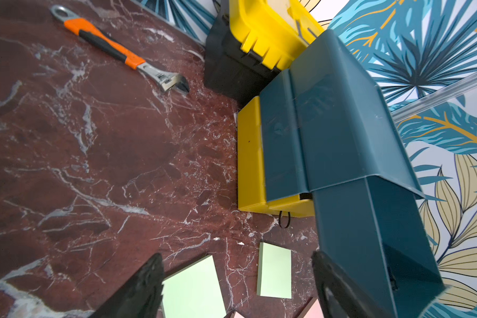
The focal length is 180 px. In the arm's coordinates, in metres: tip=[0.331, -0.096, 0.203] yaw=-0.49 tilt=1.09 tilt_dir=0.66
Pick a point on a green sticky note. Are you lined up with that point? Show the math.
Green sticky note: pixel (274, 263)
Where the gripper would land if lowered straight down: (147, 257)
Offset right in the picture ≈ 0.222 m
Offset up in the picture ≈ -0.010 m
Picture right, in the arm's axes = (cos(yaw), sin(yaw)) = (cos(-0.49), sin(-0.49)) = (0.882, -0.471)
Picture up, in the arm's axes = (-sin(yaw), cos(yaw)) = (0.471, 0.882)
Move = offset right * picture right + offset up * picture up = 0.222 * (0.882, -0.471) + (-0.010) * (0.471, 0.882) = (0.191, -0.113) m
New position = tip + move = (0.331, -0.096) + (0.191, -0.113) = (0.522, -0.209) m
Distance to move = sqrt(0.191^2 + (-0.113)^2) = 0.222 m
Lined up (within 0.02 m)? 0.222 >= 0.02, so no
